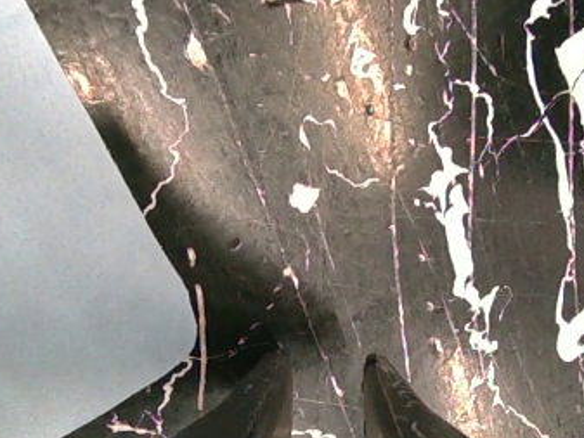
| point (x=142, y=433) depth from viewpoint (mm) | 140 |
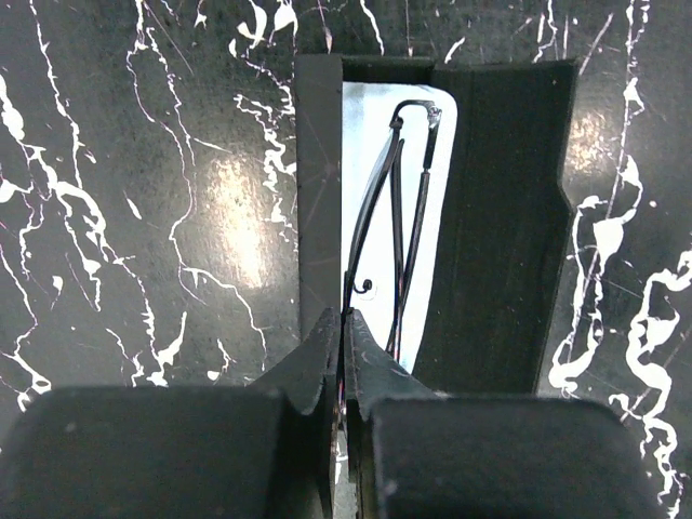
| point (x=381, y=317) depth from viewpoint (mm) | 204 |
